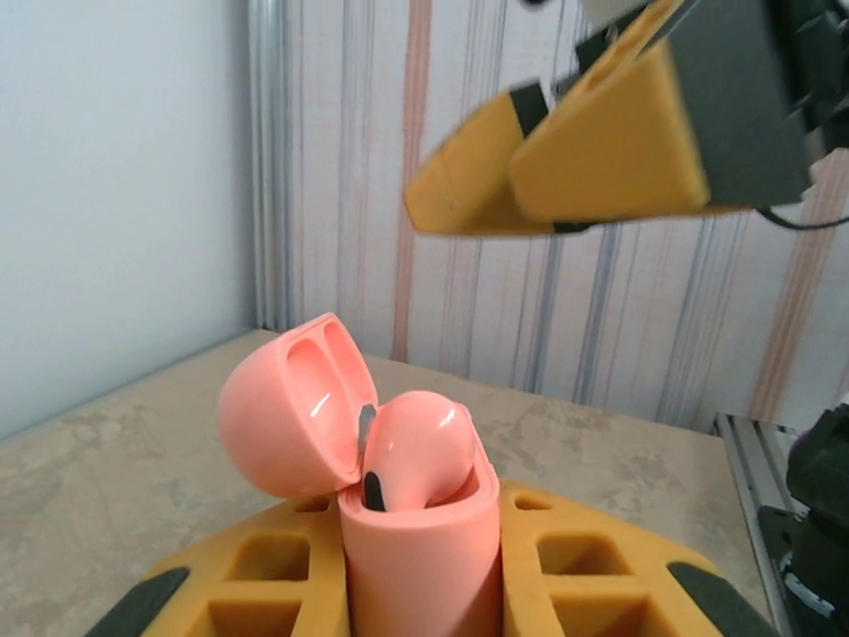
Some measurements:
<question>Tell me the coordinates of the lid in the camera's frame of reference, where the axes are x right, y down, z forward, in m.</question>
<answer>(-0.016, 0.011, 0.064)</answer>
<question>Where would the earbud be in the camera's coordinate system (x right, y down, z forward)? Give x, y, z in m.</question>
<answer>(0.000, 0.017, 0.067)</answer>
